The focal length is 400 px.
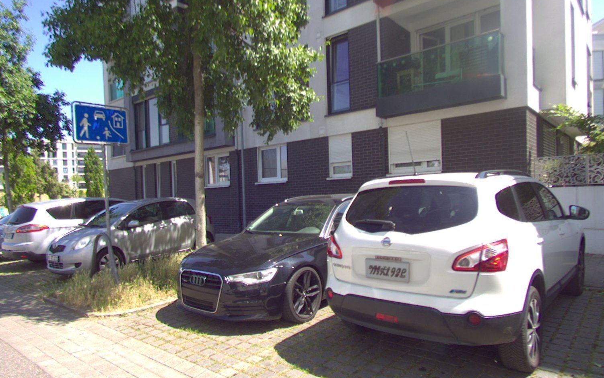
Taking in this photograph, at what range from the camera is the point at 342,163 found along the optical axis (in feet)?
39.1

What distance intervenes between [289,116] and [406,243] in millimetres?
5289

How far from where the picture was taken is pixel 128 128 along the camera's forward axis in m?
7.08

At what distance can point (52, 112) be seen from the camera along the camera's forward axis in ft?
52.8

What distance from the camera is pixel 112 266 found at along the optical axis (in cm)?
761

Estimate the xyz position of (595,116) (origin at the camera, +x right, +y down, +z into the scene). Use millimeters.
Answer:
(5872, -1407, 8508)

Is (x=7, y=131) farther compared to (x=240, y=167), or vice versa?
(x=7, y=131)

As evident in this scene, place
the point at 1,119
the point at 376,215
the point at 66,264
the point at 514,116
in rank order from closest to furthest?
1. the point at 376,215
2. the point at 66,264
3. the point at 514,116
4. the point at 1,119

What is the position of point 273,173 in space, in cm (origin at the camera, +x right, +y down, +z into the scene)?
(-100, -50, 1381)

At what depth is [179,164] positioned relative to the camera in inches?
664

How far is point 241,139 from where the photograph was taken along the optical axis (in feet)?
47.1

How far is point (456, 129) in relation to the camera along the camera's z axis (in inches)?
385

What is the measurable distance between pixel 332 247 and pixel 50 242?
6.66 m

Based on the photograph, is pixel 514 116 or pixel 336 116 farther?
pixel 336 116

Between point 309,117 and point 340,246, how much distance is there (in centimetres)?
504

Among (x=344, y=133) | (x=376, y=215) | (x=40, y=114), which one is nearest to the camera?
(x=376, y=215)

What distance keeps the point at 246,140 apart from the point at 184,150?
9.98 feet

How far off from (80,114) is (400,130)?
753cm

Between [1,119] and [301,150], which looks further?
[1,119]

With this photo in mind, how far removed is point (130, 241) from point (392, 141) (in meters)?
6.92

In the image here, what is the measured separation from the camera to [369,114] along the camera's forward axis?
11.2m

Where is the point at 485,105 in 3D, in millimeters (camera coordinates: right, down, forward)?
(4096, -1808, 9355)

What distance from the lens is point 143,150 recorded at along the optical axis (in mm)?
18344
